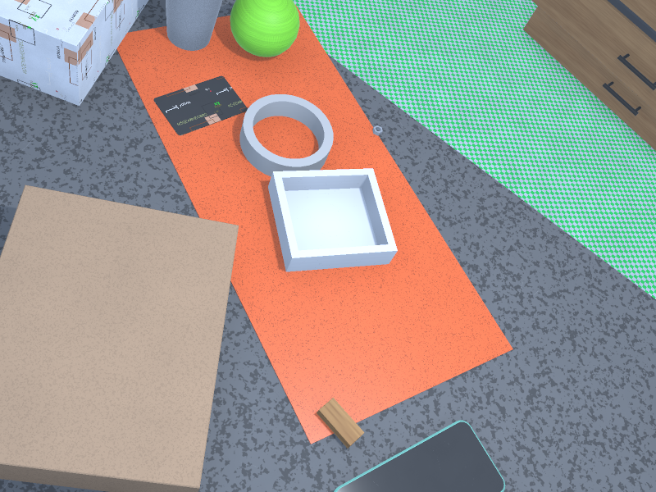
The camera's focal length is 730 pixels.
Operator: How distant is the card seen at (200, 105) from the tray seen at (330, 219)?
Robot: The actual distance between the tray seen at (330, 219) and the card seen at (200, 105) is close to 188 mm.
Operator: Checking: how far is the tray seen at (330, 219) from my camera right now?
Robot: From the lens, the tray seen at (330, 219) is about 745 mm away.
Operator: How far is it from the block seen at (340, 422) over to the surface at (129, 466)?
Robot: The distance of the block seen at (340, 422) from the surface at (129, 466) is about 184 mm.
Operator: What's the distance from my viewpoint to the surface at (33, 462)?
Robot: The surface at (33, 462) appears at a camera distance of 518 mm.
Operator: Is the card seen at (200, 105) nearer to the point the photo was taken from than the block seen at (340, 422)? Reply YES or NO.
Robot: NO.
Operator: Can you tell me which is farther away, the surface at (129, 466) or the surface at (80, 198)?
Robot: Looking at the surface at (129, 466) and the surface at (80, 198), the one further back is the surface at (80, 198).
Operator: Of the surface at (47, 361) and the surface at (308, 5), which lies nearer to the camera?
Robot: Comparing how far the surface at (47, 361) and the surface at (308, 5) are from the camera, the nearer is the surface at (47, 361).
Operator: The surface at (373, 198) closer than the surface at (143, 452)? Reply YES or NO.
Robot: NO.
